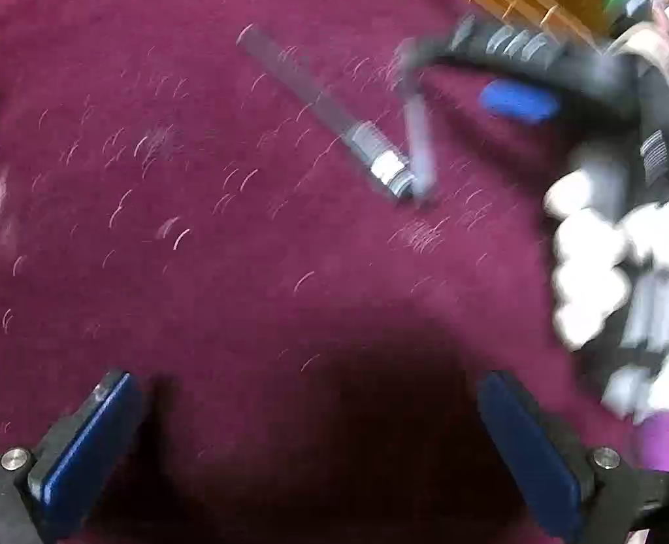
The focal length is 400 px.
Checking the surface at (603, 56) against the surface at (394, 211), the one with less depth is the surface at (603, 56).
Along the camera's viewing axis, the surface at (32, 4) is 0.182 m out.
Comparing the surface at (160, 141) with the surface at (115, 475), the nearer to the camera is the surface at (115, 475).
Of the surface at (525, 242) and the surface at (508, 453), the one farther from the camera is the surface at (525, 242).
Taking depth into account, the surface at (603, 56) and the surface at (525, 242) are 0.112 m apart.
